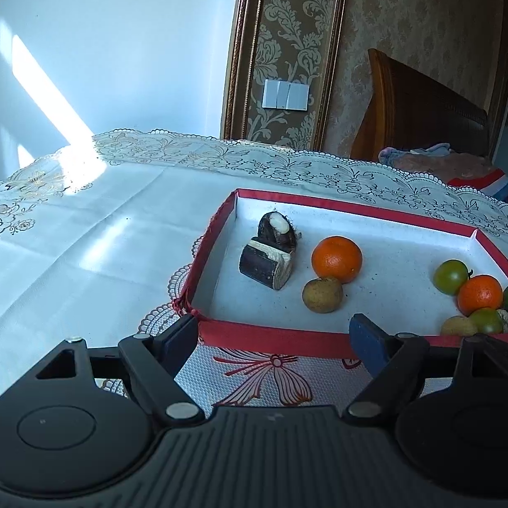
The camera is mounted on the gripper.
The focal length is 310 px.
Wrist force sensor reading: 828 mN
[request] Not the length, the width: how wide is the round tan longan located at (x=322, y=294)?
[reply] roughly 3 cm
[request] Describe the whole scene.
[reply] A black two-jawed gripper reaches toward a shallow white tray with red edges, set on a table with a white, lace-edged cloth. The tray holds orange and green round fruits, small brown round items, and two dark-skinned pieces with white parts. Behind the table are a pale wall, patterned wallpaper with a light switch, and a wooden headboard.
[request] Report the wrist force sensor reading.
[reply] 828 mN
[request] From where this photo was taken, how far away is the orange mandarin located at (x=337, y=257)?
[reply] roughly 25 cm
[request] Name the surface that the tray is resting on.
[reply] A table with a white, lace-edged cloth
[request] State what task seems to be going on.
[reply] Picking or sorting produce in a tray
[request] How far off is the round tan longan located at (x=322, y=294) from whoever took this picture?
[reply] roughly 22 cm
